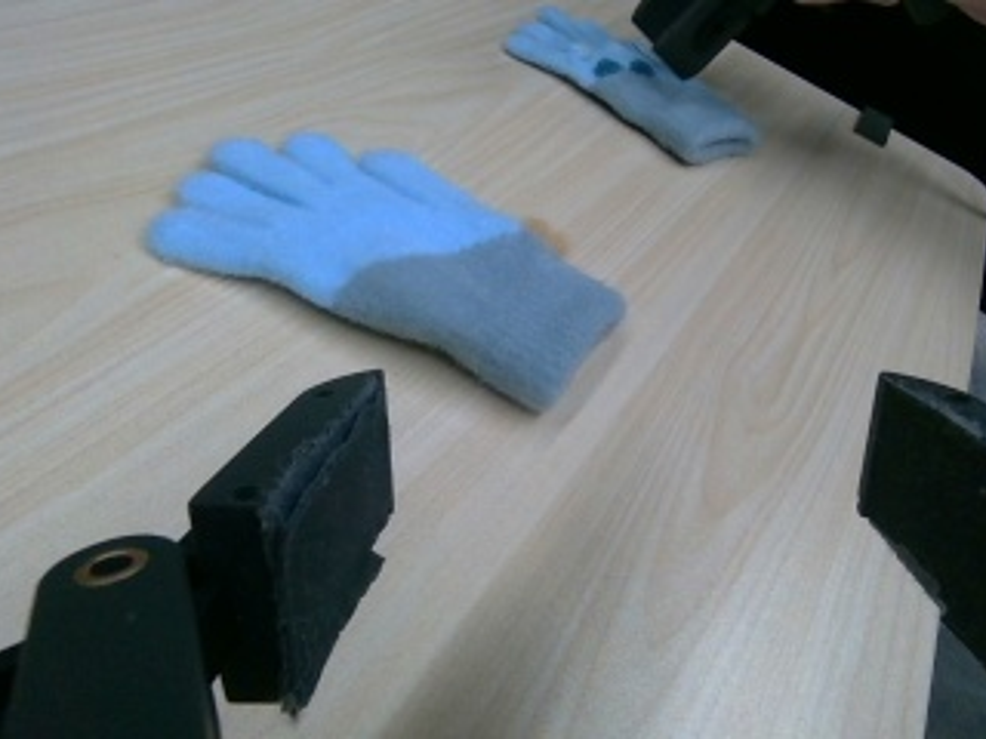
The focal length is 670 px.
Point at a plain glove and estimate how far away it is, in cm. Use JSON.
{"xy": [380, 257], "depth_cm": 19.4}
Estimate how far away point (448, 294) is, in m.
0.186
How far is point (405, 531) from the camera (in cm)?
15.5
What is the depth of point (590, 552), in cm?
16.6
